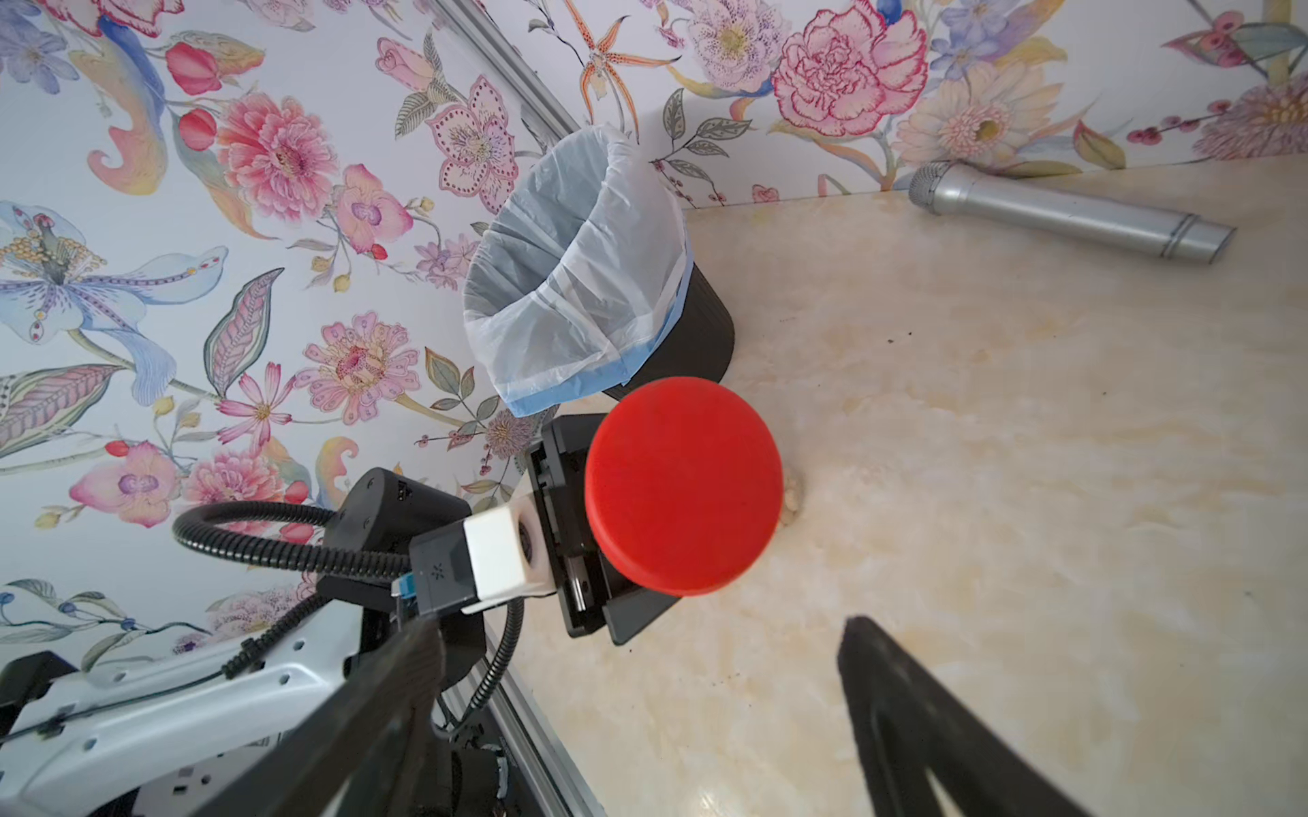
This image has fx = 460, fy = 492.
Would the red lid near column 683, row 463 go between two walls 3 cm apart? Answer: no
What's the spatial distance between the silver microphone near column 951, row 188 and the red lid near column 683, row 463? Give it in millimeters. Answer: 469 mm
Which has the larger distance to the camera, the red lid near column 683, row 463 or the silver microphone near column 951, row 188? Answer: the silver microphone
